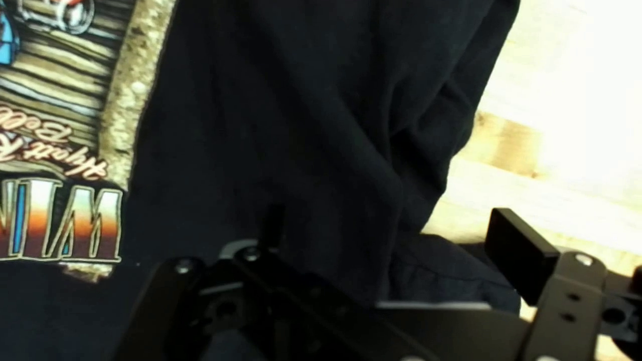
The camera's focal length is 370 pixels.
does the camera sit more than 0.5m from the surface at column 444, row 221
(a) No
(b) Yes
(a)
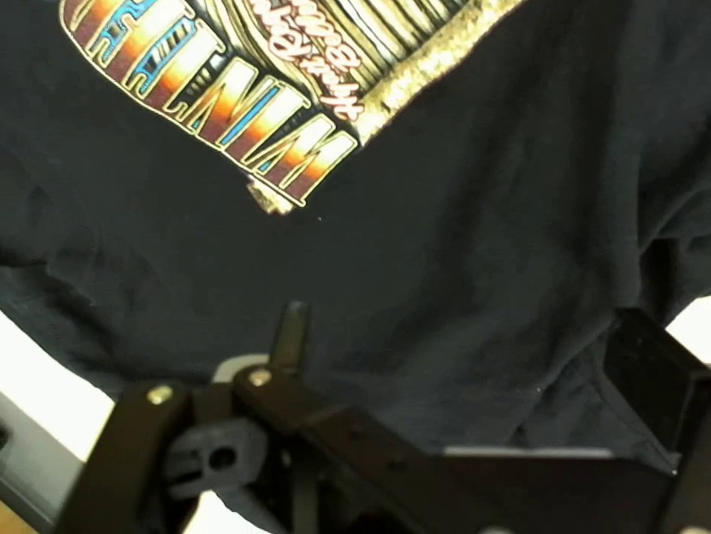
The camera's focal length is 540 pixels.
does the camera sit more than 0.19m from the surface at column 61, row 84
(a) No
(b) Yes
(b)
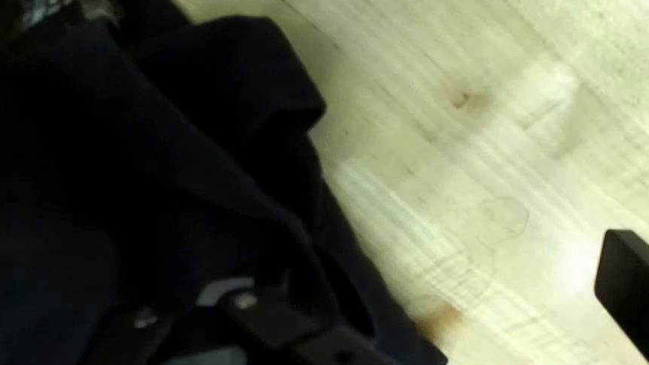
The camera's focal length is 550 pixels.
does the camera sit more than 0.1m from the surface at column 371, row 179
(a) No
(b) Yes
(b)
